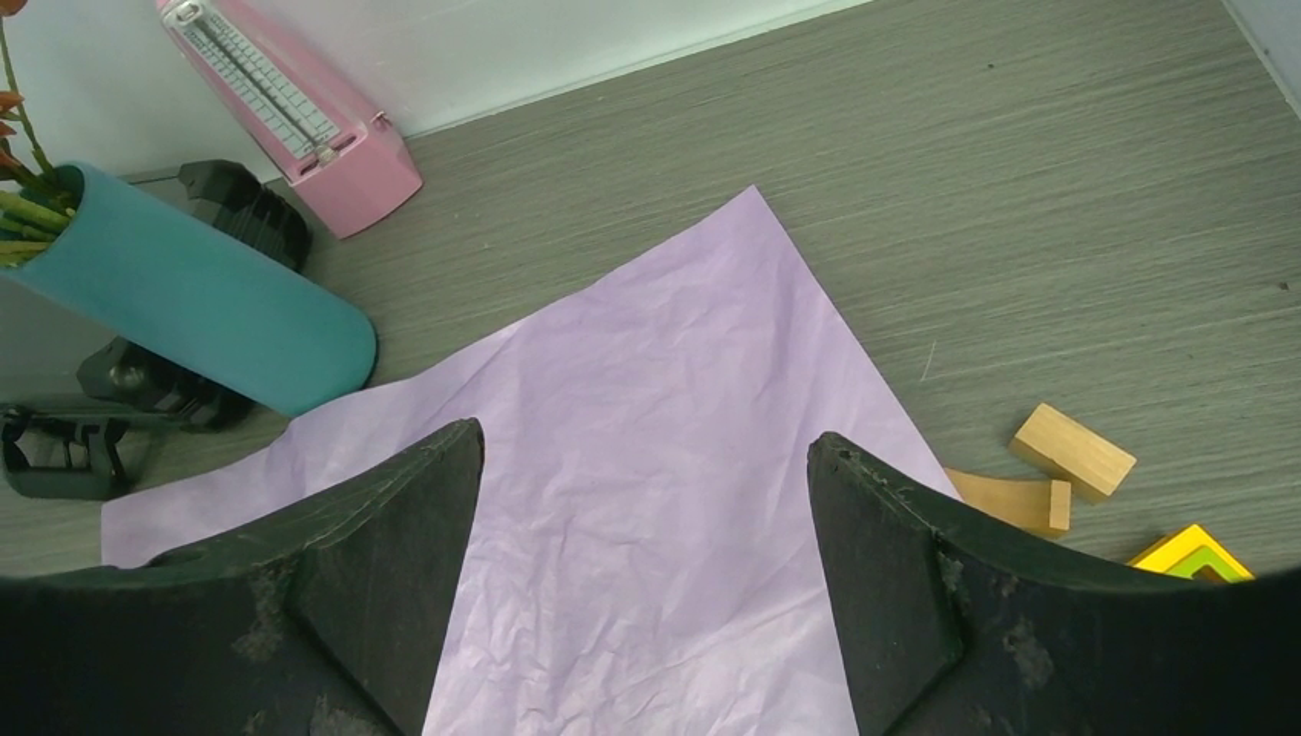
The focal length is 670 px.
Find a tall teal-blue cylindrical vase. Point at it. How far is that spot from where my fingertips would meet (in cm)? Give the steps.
Where the fingertips would meet: pixel (641, 447), depth: about 14.9 cm
Tall teal-blue cylindrical vase: pixel (141, 269), depth: about 36.8 cm
Forward = object depth - fingertip depth = 36.8 - 14.9 = 21.9 cm
Right of the fingertips: about -28.4 cm
Down from the fingertips: about -7.4 cm
Total distance = sqrt(forward^2 + right^2 + down^2) = sqrt(21.9^2 + (-28.4)^2 + (-7.4)^2) = 36.6 cm
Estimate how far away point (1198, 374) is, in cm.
35.2
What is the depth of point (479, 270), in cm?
53.4
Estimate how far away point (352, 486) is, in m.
0.106
